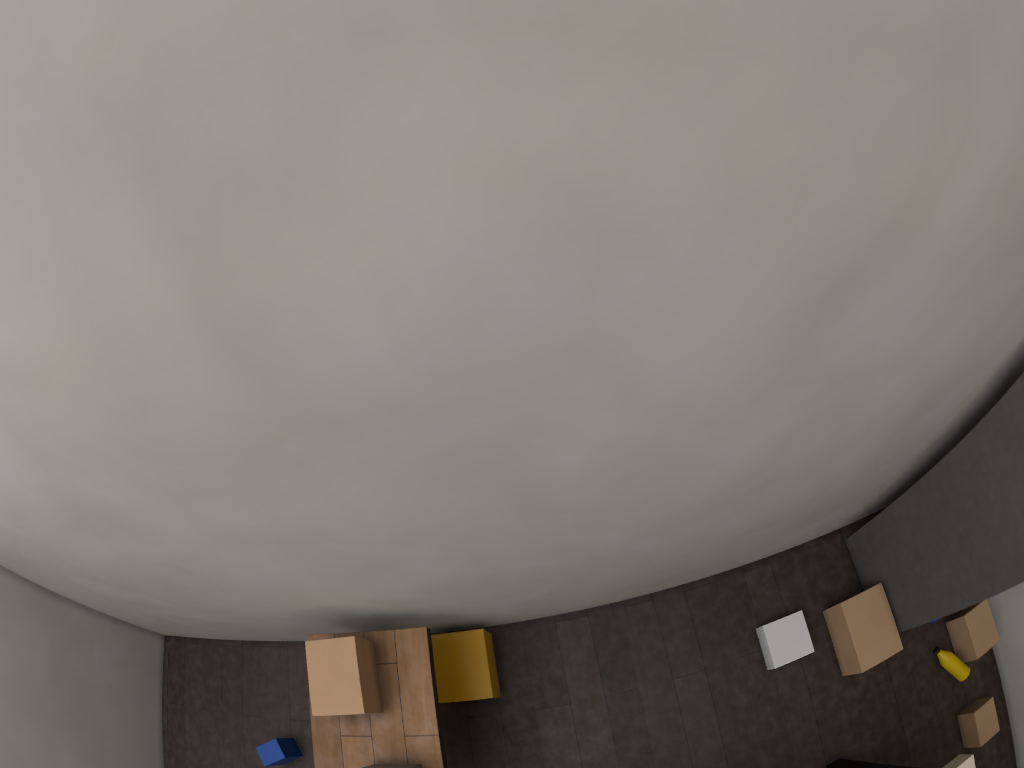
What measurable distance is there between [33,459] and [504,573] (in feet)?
3.274

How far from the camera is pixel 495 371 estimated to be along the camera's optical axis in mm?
457

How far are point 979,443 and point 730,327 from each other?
3.854ft

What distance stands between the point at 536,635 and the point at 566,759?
0.511 m

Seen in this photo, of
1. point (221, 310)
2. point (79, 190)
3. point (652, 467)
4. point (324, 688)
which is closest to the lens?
point (79, 190)

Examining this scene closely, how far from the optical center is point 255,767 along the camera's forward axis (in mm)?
1284

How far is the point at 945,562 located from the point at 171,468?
1986mm

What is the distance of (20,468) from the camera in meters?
0.457

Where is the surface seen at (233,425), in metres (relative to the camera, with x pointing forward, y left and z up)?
(0.460, 0.316, -0.047)

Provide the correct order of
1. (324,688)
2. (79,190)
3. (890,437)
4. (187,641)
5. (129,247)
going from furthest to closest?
1. (187,641)
2. (324,688)
3. (890,437)
4. (129,247)
5. (79,190)

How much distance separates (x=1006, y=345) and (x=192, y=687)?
3216 mm

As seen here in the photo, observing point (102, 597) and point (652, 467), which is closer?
point (652, 467)

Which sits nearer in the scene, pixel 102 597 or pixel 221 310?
pixel 221 310

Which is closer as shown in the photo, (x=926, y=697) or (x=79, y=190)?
(x=79, y=190)

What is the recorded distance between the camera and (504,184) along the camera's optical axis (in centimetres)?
30.2

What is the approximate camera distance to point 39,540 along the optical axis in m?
0.687

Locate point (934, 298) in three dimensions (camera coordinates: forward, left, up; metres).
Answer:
(0.468, -0.613, 0.124)

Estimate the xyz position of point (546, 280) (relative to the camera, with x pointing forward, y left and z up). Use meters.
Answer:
(0.376, -0.028, 0.085)

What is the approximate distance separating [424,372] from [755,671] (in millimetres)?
1746

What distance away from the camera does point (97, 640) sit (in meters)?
1.234

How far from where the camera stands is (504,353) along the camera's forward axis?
439 millimetres

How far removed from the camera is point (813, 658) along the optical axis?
4.332ft

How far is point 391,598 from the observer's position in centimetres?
111.3
